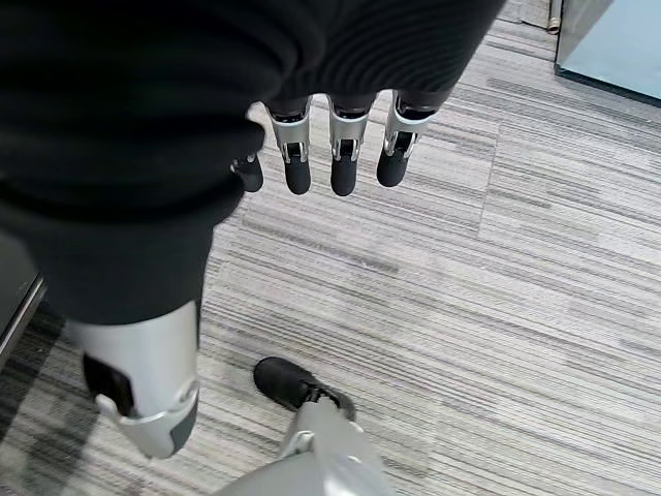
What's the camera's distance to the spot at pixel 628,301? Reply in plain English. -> Its depth is about 0.624 metres.
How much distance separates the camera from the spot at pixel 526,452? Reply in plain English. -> Its depth is about 0.548 metres.
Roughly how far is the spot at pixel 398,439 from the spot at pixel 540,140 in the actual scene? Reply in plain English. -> They're about 0.696 metres apart.
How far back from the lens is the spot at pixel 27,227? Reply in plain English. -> Looks like 0.048 metres.
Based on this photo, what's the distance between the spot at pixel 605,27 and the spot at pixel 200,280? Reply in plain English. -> approx 0.964 metres
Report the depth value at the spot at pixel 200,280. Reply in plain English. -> Somewhere near 0.082 metres.
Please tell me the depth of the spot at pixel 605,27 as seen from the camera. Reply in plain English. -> Looks like 0.648 metres.
